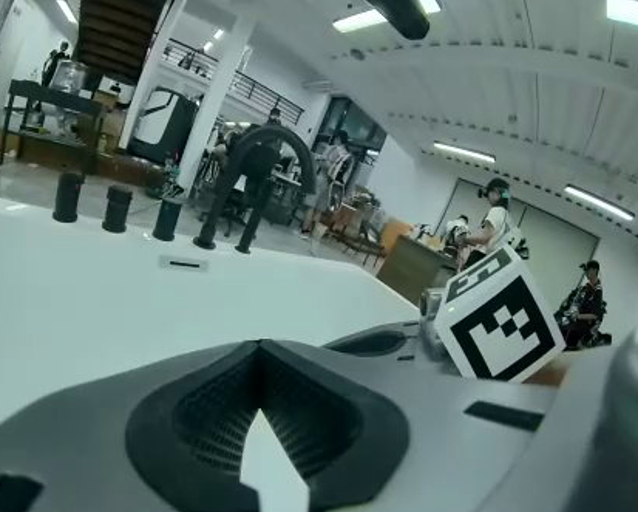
Input: Farther one, the surface at [366, 37] or the surface at [360, 105]? Answer in a sentence.
Output: Depth comparison of the surface at [366, 37] and the surface at [360, 105]: the farther is the surface at [360, 105].
Input: Please report the distance between the lens and the surface at [391, 79]. (in feet) Answer in a sentence.
Output: The camera depth at the surface at [391, 79] is 10.0 feet.
Input: Checking: how far is the surface at [323, 226] from the surface at [360, 105] (feet)? Answer in a sentence.
Output: The straight-line distance between the surface at [323, 226] and the surface at [360, 105] is 7.8 feet.
